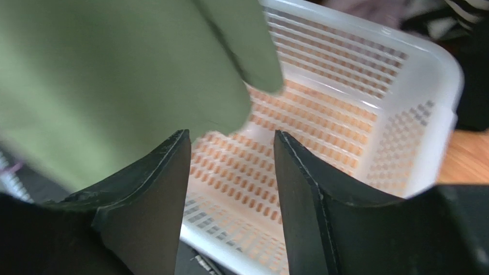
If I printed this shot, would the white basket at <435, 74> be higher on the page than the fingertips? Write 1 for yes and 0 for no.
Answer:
1
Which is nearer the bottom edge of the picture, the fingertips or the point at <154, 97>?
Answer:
the fingertips
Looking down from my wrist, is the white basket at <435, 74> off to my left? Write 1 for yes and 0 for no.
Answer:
0
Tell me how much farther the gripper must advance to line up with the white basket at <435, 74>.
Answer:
about 133 mm
